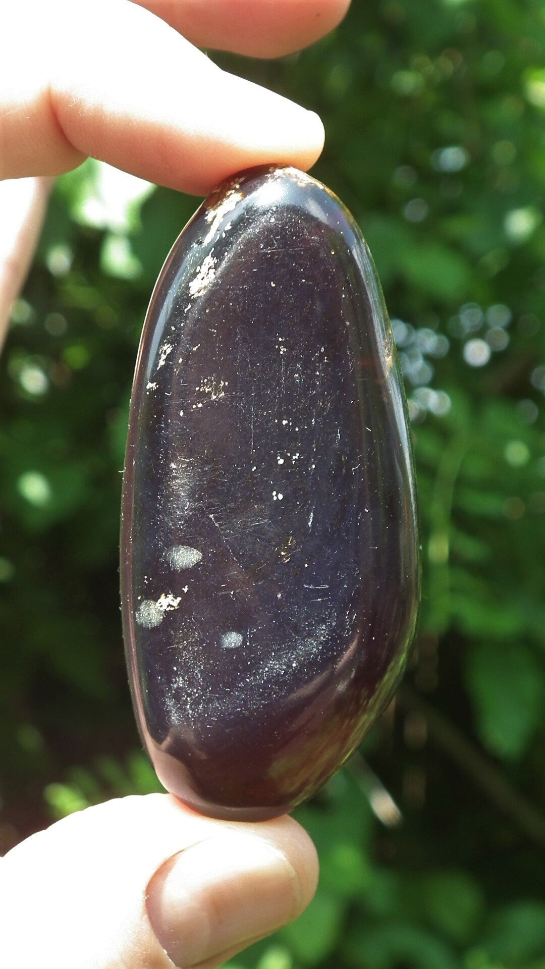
Can the hand, opened 20 millimetres, get around the dark purple stone located at [267, 502]? Yes or no?
No
What's your best estimate of how long the dark purple stone located at [267, 502] is? Report lengths in mm.
I'd say 71 millimetres.
depth of the dark purple stone located at [267, 502]
Report lengths in mm.
Its depth is about 151 millimetres.
